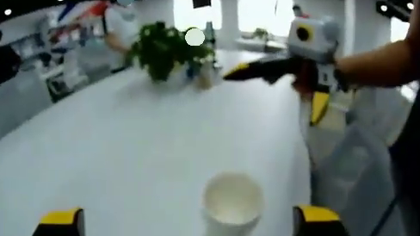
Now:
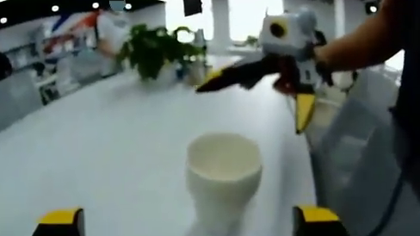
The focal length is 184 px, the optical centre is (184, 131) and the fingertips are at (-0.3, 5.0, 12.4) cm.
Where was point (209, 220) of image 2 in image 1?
out of view
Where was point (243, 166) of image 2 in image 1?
[245, 207]
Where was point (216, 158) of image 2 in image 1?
[225, 199]
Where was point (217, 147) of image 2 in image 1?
[226, 187]
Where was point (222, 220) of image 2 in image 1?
out of view
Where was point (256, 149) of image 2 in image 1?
[260, 188]
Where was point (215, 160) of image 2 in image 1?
[224, 201]
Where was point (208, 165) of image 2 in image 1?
[218, 205]
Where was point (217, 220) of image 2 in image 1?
out of view
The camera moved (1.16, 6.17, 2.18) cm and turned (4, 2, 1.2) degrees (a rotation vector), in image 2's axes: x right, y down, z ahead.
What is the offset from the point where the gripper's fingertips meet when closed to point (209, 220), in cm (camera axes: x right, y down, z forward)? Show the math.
Same point in image 1: out of view, so can't triangulate
Depth by eye ≈ 17.8 cm
Right of the camera ≈ 2.7 cm
Down from the camera ≈ 9.3 cm
From the fingertips = (right, down, depth) − fingertips = (2.7, 9.3, 17.8) − (-0.3, 5.0, 12.4) = (3.0, 4.3, 5.4) cm
If I closed now, would that point be between the fingertips? no
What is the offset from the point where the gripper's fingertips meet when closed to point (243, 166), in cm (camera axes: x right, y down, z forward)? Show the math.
Same point in image 1: (245, 207)
Lens distortion: too large to triangulate
Depth by eye ≈ 14.7 cm
Right of the camera ≈ 4.9 cm
Down from the camera ≈ 2.9 cm
From the fingertips = (right, down, depth) − fingertips = (4.9, 2.9, 14.7) − (-0.3, 5.0, 12.4) = (5.2, -2.1, 2.3) cm
If I closed now, would that point be between the fingertips? no
